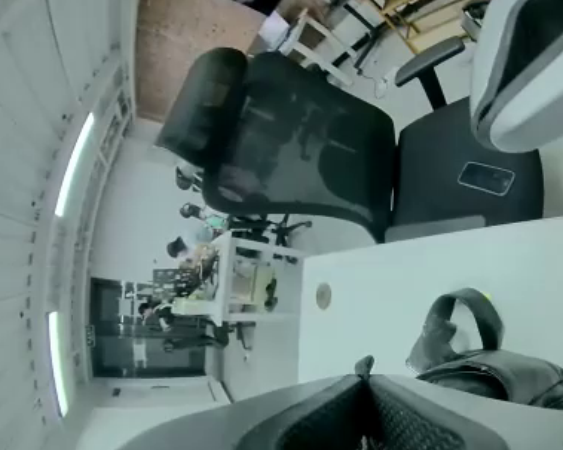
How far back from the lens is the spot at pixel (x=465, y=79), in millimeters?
about 998mm
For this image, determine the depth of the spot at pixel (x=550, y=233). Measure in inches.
about 4.9in
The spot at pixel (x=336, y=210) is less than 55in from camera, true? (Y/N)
Y
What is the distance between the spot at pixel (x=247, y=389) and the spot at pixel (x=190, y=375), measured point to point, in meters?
about 1.966m
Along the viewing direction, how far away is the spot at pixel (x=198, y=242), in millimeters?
about 2880mm
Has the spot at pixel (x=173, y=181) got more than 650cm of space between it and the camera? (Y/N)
N
